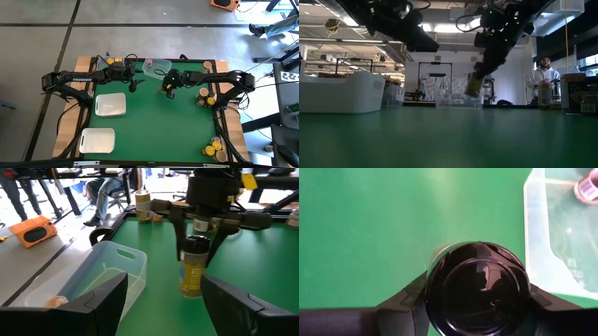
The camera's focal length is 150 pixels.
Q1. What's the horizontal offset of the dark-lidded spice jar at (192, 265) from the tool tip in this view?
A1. right 57 millimetres

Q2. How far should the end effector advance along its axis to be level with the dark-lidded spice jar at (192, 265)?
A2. 128 millimetres

